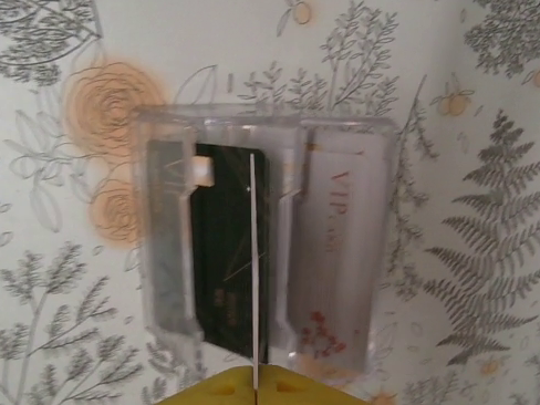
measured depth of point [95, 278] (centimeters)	18.8
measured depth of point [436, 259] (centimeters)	24.8
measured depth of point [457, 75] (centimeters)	22.0
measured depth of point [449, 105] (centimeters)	22.3
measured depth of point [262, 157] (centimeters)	14.9
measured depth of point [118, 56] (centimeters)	16.9
